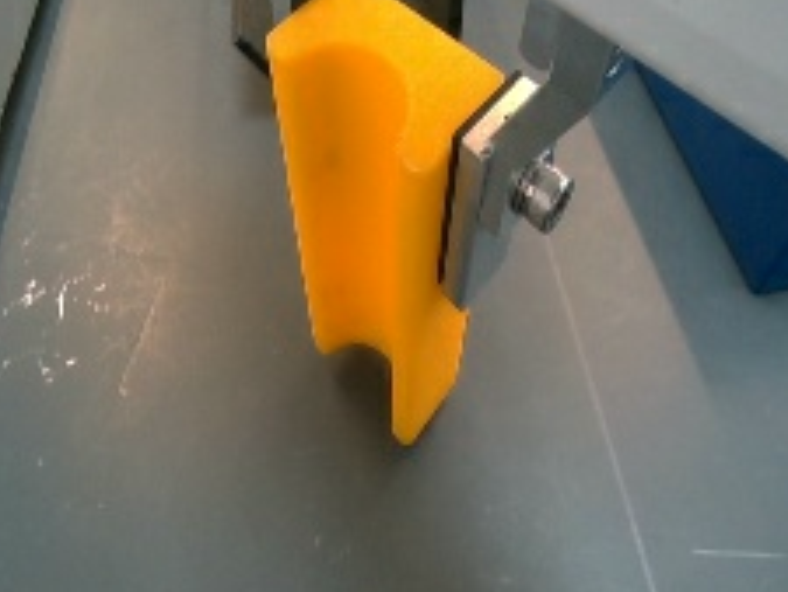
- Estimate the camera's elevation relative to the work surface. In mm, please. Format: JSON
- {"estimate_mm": 184}
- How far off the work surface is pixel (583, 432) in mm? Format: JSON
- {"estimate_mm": 0}
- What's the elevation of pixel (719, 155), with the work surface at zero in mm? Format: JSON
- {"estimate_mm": 18}
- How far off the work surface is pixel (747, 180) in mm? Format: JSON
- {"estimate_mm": 23}
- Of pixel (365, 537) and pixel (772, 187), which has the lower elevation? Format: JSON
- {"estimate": "pixel (365, 537)"}
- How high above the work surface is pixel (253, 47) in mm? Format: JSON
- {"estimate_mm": 31}
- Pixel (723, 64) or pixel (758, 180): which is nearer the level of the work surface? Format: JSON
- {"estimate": "pixel (758, 180)"}
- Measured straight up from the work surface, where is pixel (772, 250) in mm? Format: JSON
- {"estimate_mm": 17}
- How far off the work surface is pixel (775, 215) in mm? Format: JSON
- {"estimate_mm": 26}
